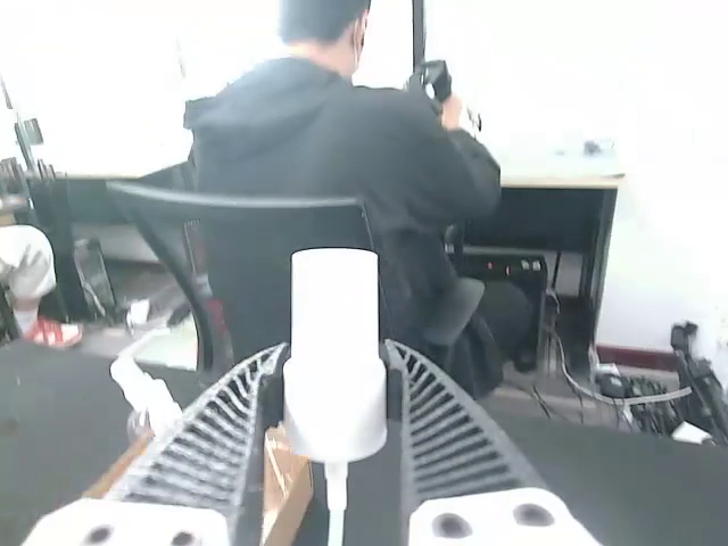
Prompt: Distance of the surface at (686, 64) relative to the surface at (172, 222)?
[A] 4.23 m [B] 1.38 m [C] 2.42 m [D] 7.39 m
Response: [B] 1.38 m

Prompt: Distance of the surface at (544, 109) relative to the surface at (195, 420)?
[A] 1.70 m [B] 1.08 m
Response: [A] 1.70 m

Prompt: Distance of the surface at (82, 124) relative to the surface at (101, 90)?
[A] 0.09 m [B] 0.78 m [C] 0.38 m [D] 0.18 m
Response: [D] 0.18 m

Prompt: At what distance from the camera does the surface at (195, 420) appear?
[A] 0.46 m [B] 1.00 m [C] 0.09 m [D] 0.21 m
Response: [C] 0.09 m

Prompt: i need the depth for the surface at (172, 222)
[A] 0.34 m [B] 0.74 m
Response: [B] 0.74 m

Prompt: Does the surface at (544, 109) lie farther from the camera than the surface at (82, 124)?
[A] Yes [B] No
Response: [B] No

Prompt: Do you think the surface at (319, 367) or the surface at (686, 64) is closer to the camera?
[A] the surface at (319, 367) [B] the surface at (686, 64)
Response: [A] the surface at (319, 367)

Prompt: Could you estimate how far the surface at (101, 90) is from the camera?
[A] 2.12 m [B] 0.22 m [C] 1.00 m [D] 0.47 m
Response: [A] 2.12 m

